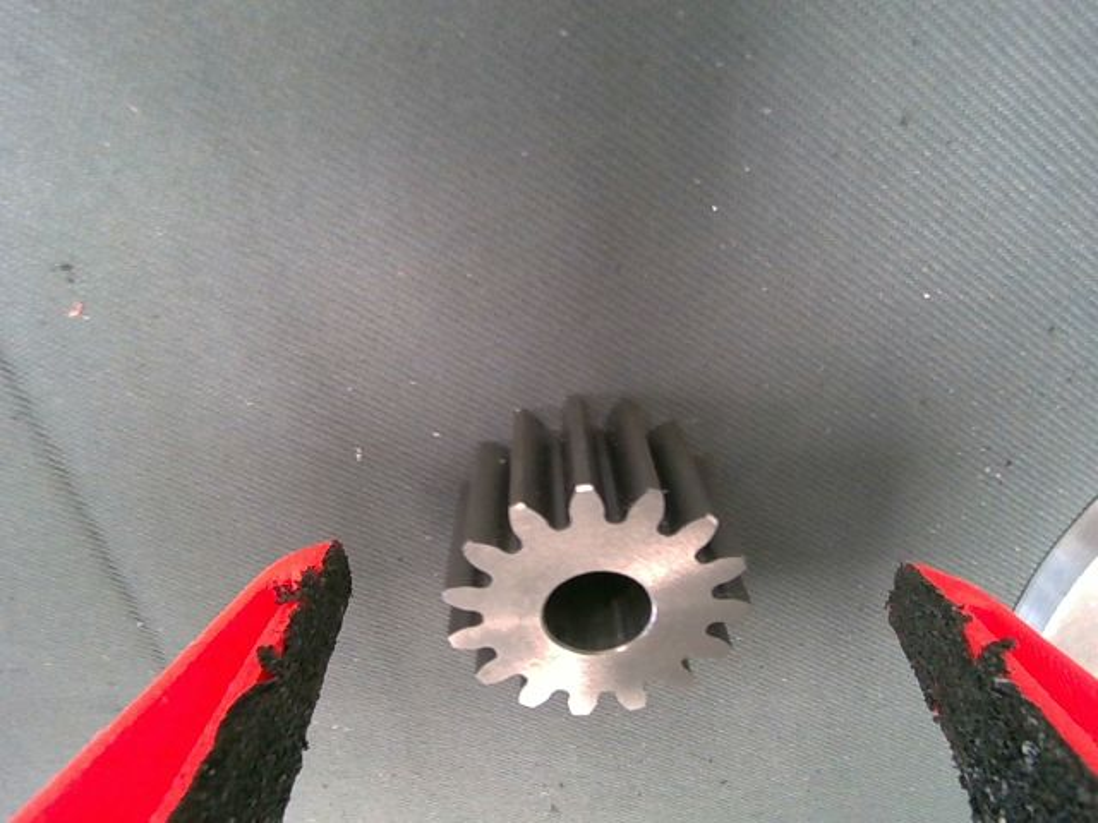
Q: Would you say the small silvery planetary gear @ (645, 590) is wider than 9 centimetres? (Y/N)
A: N
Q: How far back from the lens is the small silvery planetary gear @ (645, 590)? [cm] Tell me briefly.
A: The depth of the small silvery planetary gear @ (645, 590) is 8.7 centimetres.
